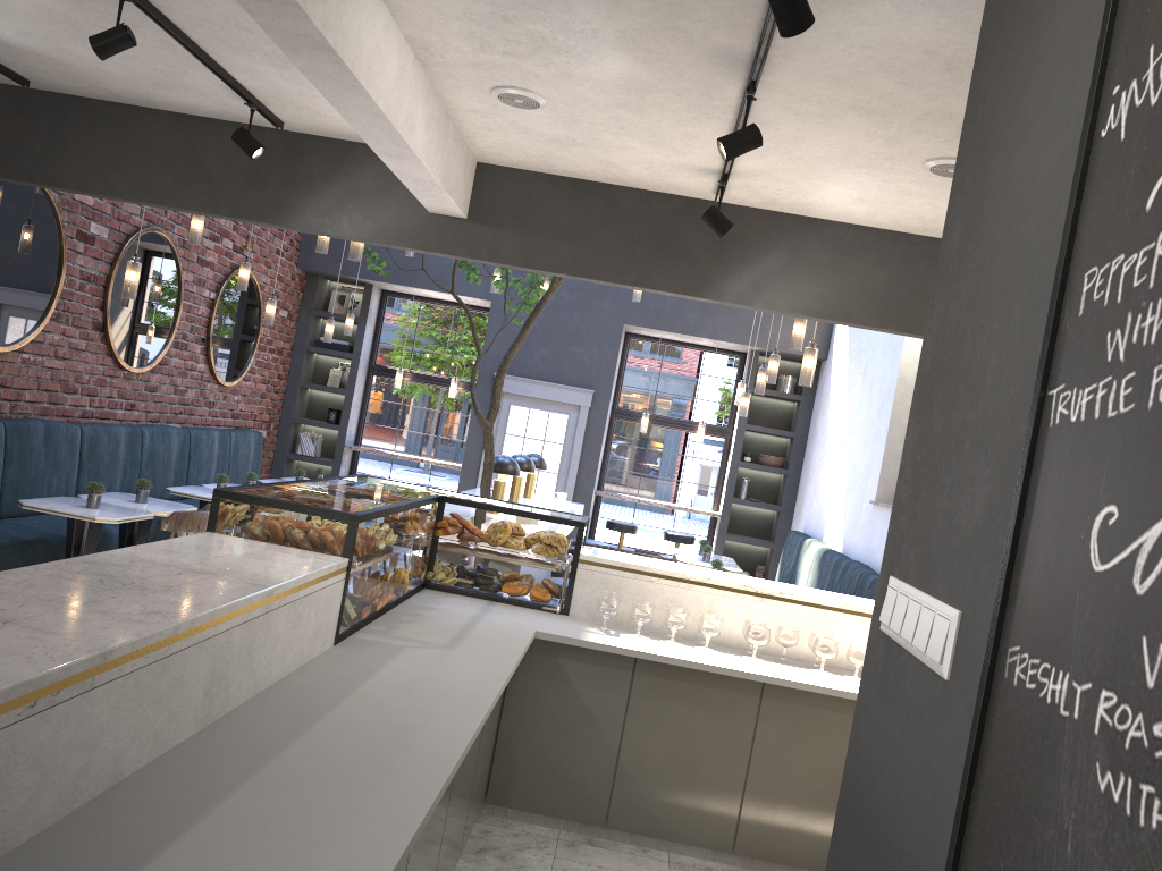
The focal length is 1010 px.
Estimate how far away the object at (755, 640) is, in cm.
460.0
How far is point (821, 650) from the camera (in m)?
4.525
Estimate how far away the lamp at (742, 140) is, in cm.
344.9
